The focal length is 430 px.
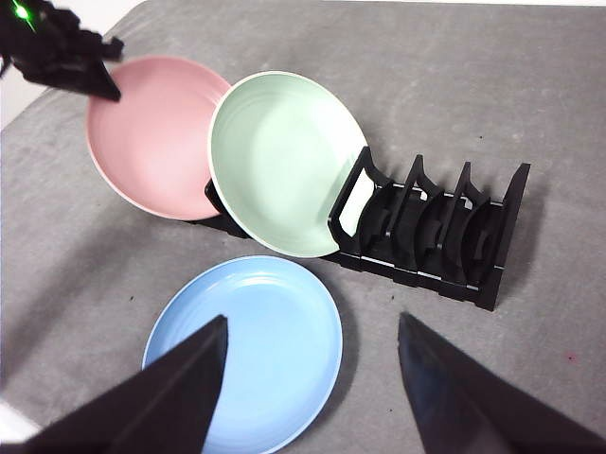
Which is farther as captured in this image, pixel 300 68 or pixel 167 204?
pixel 300 68

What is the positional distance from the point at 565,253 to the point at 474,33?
1.274 ft

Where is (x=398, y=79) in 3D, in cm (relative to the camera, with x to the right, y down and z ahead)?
(12.7, -21.3, 62.3)

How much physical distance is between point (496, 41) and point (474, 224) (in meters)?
0.344

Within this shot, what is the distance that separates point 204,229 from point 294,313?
0.590 feet

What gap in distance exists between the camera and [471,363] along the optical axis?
90mm

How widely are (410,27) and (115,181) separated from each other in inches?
20.11

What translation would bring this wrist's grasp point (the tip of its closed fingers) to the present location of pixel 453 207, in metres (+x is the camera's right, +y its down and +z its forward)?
(0.129, -0.046, 0.265)

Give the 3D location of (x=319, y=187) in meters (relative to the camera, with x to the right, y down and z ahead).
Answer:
(0.010, -0.043, 0.482)

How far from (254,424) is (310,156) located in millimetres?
280

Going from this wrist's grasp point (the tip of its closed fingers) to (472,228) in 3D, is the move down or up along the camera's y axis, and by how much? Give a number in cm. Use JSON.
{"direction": "up", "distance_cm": 2.7}

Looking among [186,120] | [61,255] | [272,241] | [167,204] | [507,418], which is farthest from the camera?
[61,255]

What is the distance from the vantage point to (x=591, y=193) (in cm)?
45.2

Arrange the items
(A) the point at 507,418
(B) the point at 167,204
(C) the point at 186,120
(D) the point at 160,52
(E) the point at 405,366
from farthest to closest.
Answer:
(D) the point at 160,52 → (C) the point at 186,120 → (B) the point at 167,204 → (E) the point at 405,366 → (A) the point at 507,418

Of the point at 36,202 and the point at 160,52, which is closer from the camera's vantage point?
the point at 36,202

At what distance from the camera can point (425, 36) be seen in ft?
2.191

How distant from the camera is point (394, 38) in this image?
68.4 centimetres

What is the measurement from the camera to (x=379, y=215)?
18.39 inches

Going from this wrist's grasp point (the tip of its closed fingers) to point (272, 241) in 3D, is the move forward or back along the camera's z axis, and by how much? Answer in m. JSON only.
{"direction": "forward", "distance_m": 0.295}

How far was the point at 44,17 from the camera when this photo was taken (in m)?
0.383

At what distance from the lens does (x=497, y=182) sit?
0.485 m

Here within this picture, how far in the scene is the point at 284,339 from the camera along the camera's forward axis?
0.424 m

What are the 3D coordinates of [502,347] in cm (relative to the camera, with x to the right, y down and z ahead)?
(17.2, 10.9, 38.4)

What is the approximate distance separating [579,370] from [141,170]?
1.595ft

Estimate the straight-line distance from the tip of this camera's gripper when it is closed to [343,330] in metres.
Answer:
0.313

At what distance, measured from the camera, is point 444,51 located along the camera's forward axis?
63.8 cm

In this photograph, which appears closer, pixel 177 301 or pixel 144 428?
pixel 144 428
